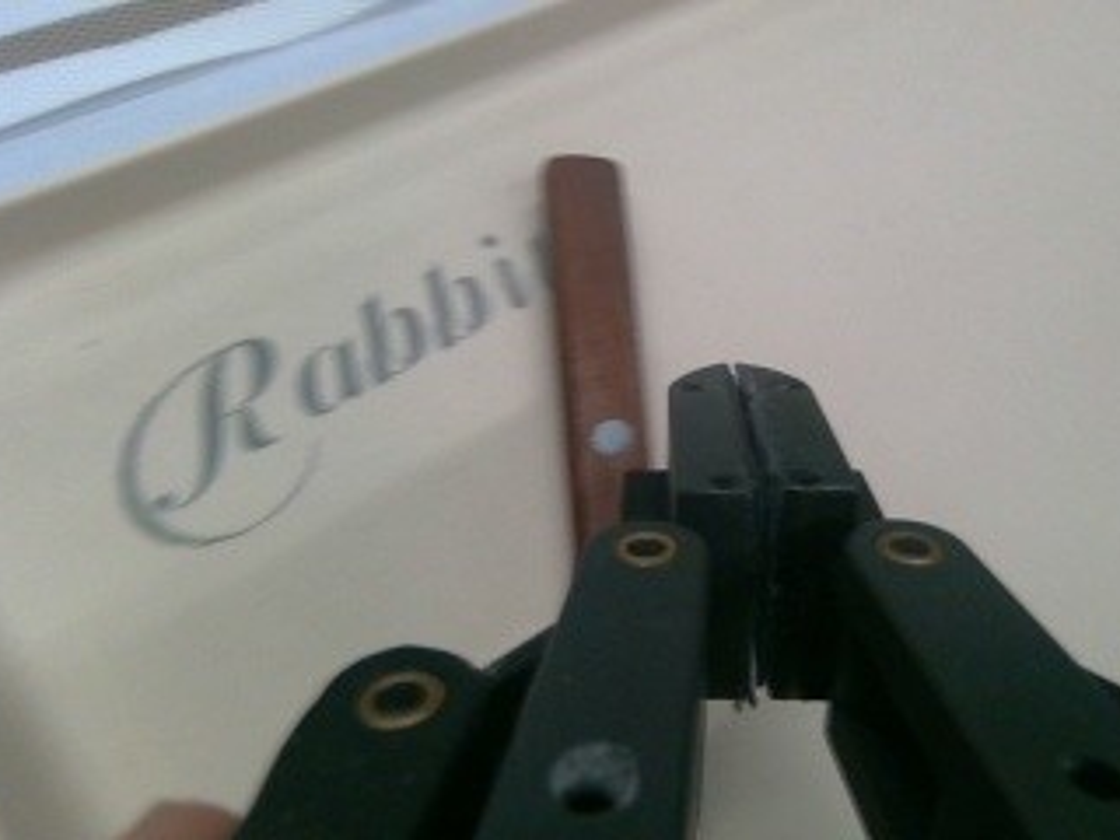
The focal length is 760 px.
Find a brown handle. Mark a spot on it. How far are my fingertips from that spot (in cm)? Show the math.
Where the fingertips would meet: at (723, 463), depth ~ 11.2 cm
Brown handle: at (600, 383), depth ~ 13.4 cm
Forward = object depth - fingertip depth = 13.4 - 11.2 = 2.2 cm
Right of the fingertips ~ -2.0 cm
Down from the fingertips ~ -1.3 cm
Distance = sqrt(forward**2 + right**2 + down**2) = sqrt(2.2**2 + (-2.0)**2 + (-1.3)**2) = 3.2 cm
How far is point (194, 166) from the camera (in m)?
0.137
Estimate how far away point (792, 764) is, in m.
0.122
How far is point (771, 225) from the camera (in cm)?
16.8
